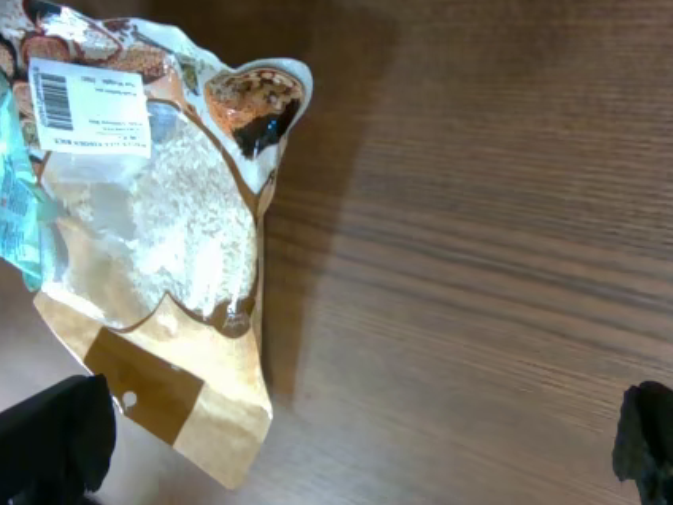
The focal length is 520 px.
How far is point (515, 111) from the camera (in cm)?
16.5
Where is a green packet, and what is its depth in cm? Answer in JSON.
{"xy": [10, 207], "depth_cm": 29.2}
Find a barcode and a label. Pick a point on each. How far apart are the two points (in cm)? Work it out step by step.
Barcode: at (53, 94), depth ≈ 21.5 cm
Label: at (88, 97), depth ≈ 21.3 cm
Offset in the image plane ≈ 1.6 cm
Depth offset = 21.5 − 21.3 = 0.2 cm
Total distance = √(offset in the image plane² + depth offset²) = √(1.6² + 0.2²) = 1.6 cm
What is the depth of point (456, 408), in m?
0.22
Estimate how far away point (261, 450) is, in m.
0.31
